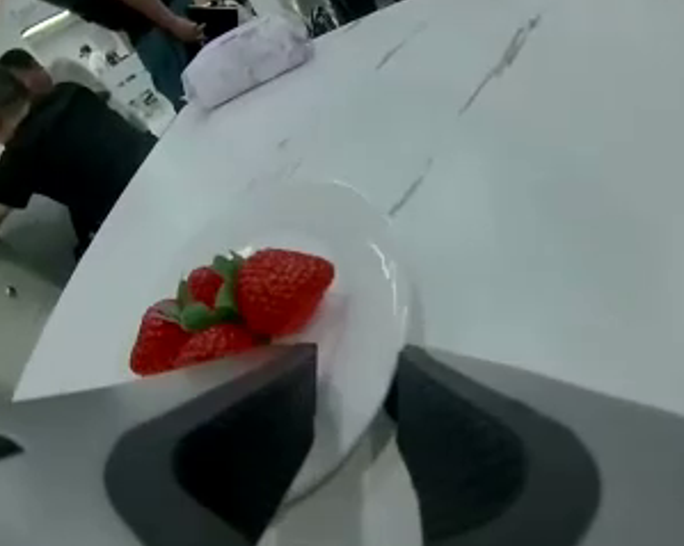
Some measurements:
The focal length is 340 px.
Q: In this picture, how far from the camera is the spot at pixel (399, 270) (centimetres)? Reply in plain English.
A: Its depth is about 14.3 centimeters.
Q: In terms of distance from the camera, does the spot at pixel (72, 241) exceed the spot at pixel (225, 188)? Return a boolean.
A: True
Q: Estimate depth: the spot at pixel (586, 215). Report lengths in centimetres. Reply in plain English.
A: I'd say 11.9 centimeters.
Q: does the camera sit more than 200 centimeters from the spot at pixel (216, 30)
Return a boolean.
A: False
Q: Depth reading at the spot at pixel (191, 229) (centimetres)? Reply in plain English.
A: I'd say 24.3 centimeters.
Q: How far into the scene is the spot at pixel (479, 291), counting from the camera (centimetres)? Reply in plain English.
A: About 12.6 centimeters.
